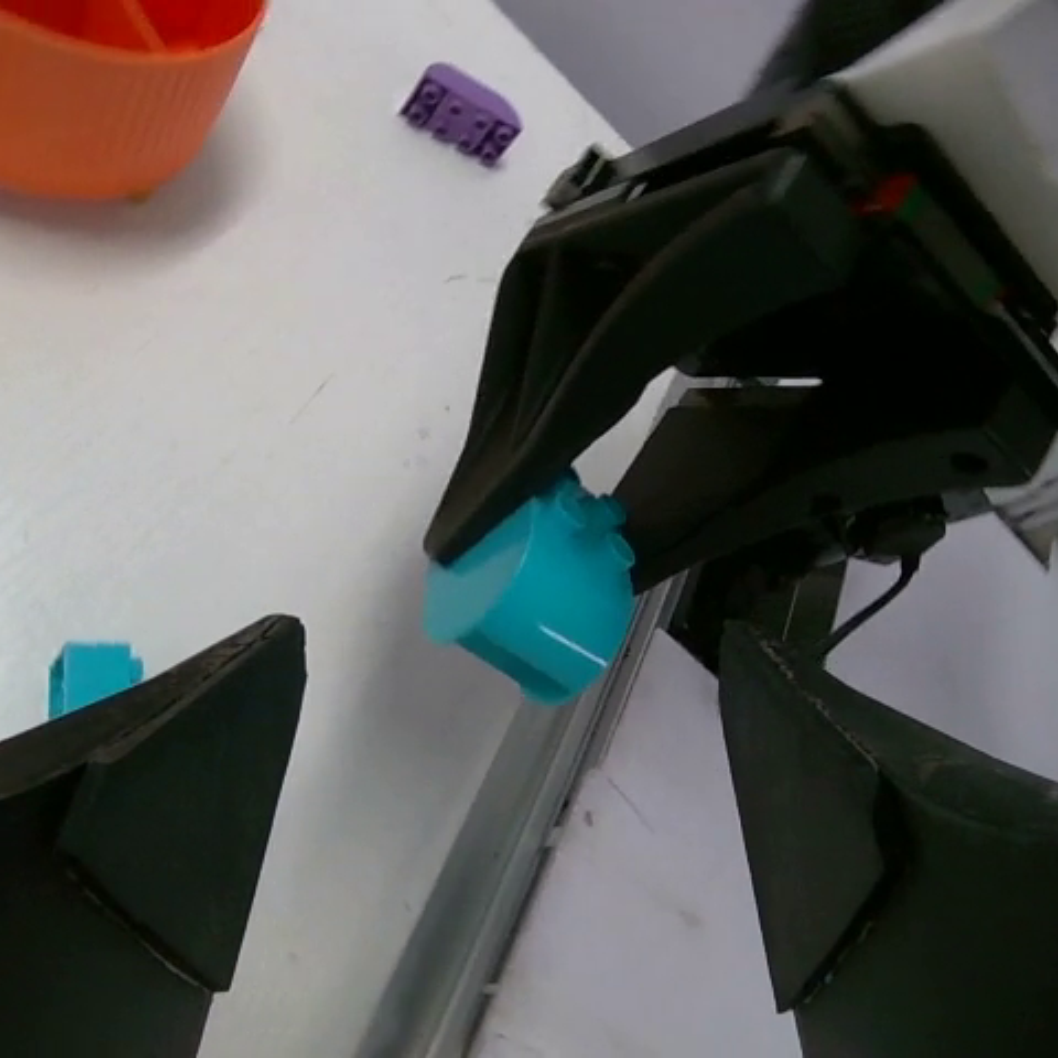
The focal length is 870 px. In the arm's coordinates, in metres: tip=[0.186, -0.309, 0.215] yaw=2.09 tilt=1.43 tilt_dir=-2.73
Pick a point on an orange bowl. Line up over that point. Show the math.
Orange bowl: at (38, 98)
Going straight down, the gripper lands at: (182, 819)
Error right in the image ≈ -0.109 m
Error up in the image ≈ 0.204 m
Image right, in the arm's axes = (cos(yaw), sin(yaw)) = (cos(2.09), sin(2.09)) = (-0.496, 0.868)
Image up, in the arm's axes = (-sin(yaw), cos(yaw)) = (-0.868, -0.496)
Move = error right × image right + error up × image up = -0.109 × (-0.496, 0.868) + 0.204 × (-0.868, -0.496) = (-0.123, -0.196) m
Goal = tip + move = (0.186, -0.309) + (-0.123, -0.196) = (0.063, -0.505) m
Distance to move = √((-0.123)² + (-0.196)²) = 0.231 m
Lined up before the move (within 0.02 m)? 0.231 ≥ 0.02, so no
